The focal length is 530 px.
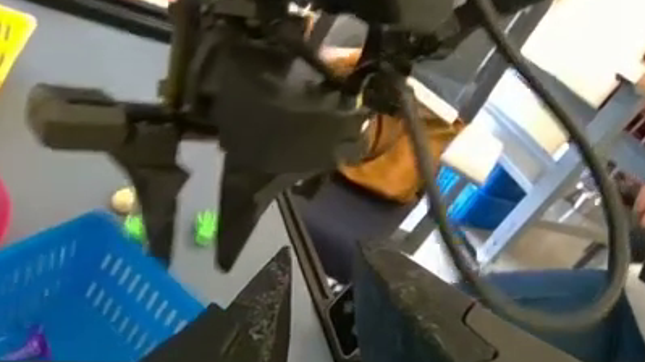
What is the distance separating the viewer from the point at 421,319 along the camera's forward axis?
69 mm

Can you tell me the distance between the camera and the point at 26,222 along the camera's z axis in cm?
31.9

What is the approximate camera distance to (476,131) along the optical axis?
1240 mm

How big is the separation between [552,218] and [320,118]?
6.658 feet

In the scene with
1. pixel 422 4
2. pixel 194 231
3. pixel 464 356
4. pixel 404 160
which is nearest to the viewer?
pixel 464 356

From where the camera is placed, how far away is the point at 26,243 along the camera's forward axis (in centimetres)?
23.8

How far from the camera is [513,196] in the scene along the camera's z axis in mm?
2399

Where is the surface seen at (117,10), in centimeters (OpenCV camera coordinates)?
(-24.5, -20.4, 59.4)

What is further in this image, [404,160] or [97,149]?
[404,160]

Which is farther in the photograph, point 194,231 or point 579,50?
point 579,50

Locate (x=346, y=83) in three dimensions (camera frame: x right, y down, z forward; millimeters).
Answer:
(11, -46, 245)

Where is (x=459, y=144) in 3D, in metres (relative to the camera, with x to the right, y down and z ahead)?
(0.294, -0.080, 1.175)

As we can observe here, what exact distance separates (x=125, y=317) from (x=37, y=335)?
4.6 centimetres

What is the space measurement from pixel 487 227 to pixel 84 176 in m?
2.30

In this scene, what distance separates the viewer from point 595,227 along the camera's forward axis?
211.4 cm

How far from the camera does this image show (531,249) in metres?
2.15

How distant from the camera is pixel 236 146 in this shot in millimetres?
234

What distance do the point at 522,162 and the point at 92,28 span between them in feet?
6.77

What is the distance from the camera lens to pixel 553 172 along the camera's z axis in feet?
6.77

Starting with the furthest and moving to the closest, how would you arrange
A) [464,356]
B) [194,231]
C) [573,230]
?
[573,230] > [194,231] > [464,356]

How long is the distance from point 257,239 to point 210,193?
0.06m

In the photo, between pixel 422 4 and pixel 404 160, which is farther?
pixel 404 160
